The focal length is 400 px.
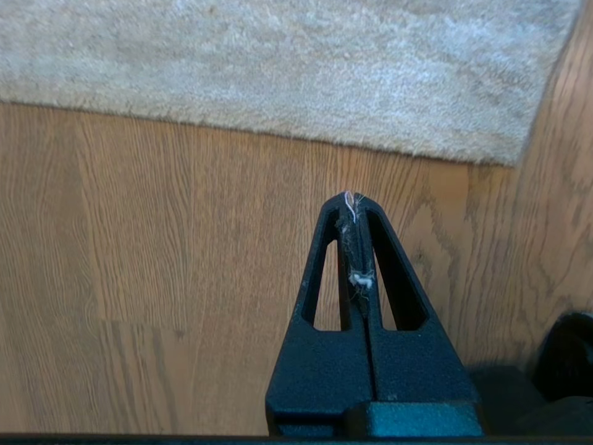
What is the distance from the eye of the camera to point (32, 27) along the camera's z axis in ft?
1.362

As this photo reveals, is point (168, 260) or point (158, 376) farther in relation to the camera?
point (158, 376)

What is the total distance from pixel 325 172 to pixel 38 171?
0.341 meters

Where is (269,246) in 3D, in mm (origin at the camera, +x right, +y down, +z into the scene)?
(-33, 31, 499)

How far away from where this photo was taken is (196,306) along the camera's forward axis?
54.3 cm

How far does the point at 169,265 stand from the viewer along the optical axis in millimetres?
521

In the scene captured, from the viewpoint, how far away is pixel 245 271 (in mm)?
515

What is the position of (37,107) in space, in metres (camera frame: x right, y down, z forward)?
(-0.286, -0.127, 0.458)

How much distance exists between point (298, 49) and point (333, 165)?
0.417 feet

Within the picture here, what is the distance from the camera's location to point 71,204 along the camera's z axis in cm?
50.1

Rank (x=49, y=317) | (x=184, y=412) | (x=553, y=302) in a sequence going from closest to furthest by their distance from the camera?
1. (x=553, y=302)
2. (x=49, y=317)
3. (x=184, y=412)

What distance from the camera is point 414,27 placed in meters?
0.384

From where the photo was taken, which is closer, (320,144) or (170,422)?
(320,144)

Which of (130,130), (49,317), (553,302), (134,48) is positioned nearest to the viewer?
(134,48)

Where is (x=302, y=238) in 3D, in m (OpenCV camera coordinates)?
(0.008, 0.021, 0.493)

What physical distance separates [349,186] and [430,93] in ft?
0.432

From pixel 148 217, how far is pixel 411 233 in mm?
320

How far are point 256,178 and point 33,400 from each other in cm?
52.6

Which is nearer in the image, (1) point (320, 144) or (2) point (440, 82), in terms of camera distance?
(2) point (440, 82)

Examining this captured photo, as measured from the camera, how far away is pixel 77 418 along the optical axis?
0.649 meters

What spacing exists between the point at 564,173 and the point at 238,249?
39.1 cm

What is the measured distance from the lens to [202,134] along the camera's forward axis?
0.451 m

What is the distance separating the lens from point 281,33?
0.397m
